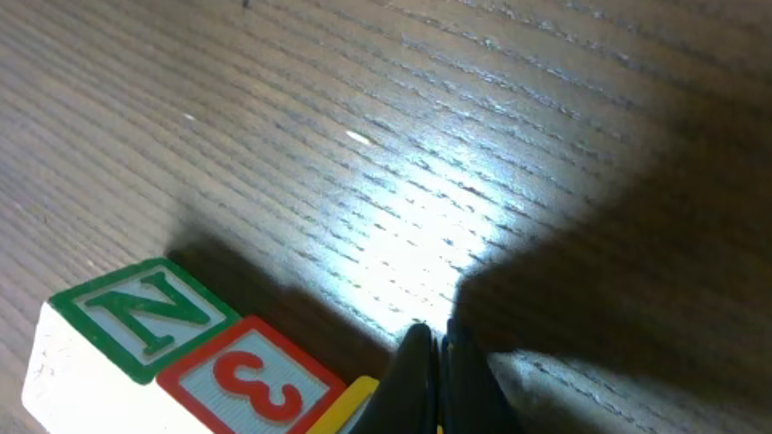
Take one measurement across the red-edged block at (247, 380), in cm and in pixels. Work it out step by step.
Physical size ≈ 2.8 cm
Opposite edges: (205, 344), (305, 431)
Size in the image = sqrt((305 - 205)^2 + (431 - 344)^2) = 133 px
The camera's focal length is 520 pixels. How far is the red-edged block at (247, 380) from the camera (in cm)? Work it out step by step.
Distance = focal length * physical size / size in the image = 520 * 2.8 / 133 = 10.9 cm
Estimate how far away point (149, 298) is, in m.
0.115
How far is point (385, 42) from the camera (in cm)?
9.7
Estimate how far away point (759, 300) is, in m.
0.082
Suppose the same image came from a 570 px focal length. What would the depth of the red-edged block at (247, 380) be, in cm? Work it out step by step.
Distance = focal length * physical size / size in the image = 570 * 2.8 / 133 = 12.0 cm
